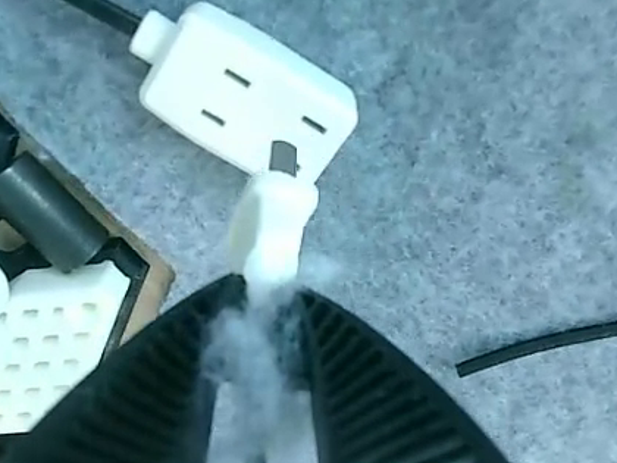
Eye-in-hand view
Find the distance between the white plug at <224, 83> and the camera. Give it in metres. Close to 0.158 metres.
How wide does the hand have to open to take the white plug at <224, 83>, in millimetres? 32 millimetres
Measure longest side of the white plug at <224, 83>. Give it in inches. Maybe 2.2 inches.
